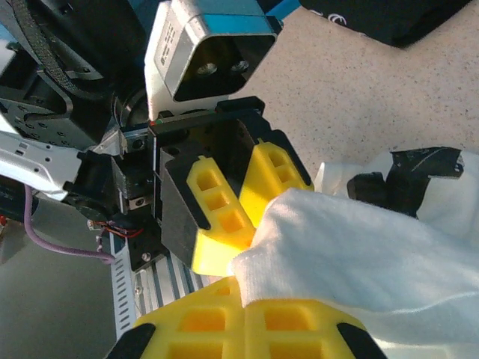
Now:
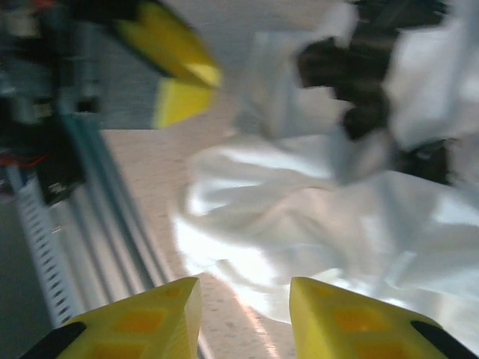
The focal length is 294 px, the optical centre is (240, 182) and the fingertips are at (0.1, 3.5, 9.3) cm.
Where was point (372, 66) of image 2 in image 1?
[406, 196]
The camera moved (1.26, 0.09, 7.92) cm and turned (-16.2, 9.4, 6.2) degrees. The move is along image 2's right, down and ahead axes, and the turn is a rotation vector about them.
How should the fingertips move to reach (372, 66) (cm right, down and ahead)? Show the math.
In image 1: (406, 196)
Lens distortion: small
Without the rotation = (406, 196) rotated by (16.2, -9.4, -6.2) degrees = (348, 99)
Disparity in y = 99 - 66 = 33 px
Pixels from centre = 99 - 182 = -83 px
Depth = (focal length · move down - pixels from centre · move ahead) / disparity = (294 · 0.09 - (-83) · 7.92) / 33 = (26.46 - (-657.36)) / 33 = 683.82 / 33 = 20.7 cm
Right of the camera ≈ 9.4 cm
Down from the camera ≈ -8.3 cm
From the fingertips = (right, down, depth) - fingertips = (9.4, -8.3, 20.7) - (0.1, 3.5, 9.3) = (9.3, -11.8, 11.4) cm
Between the fingers? no
